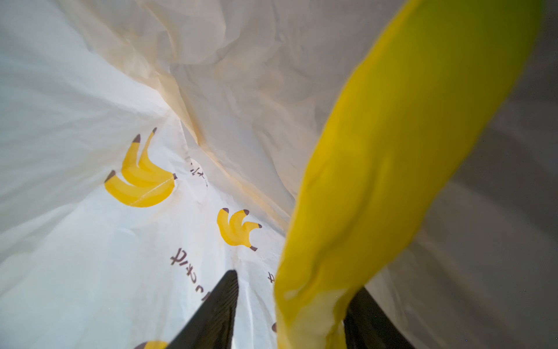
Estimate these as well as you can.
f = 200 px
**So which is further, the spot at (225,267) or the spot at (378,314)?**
the spot at (225,267)

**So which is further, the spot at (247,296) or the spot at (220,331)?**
the spot at (247,296)

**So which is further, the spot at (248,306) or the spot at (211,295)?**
the spot at (248,306)

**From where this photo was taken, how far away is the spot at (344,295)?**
7.7 centimeters

